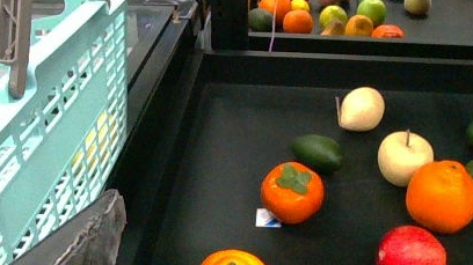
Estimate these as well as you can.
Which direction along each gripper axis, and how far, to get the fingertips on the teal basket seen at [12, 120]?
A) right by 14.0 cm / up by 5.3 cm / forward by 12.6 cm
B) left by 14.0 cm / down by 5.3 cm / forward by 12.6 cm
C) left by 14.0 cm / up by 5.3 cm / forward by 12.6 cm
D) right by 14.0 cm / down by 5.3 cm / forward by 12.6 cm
B) left by 14.0 cm / down by 5.3 cm / forward by 12.6 cm
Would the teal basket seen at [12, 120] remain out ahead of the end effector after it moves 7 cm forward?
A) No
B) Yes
B) Yes
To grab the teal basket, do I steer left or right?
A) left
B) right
A) left
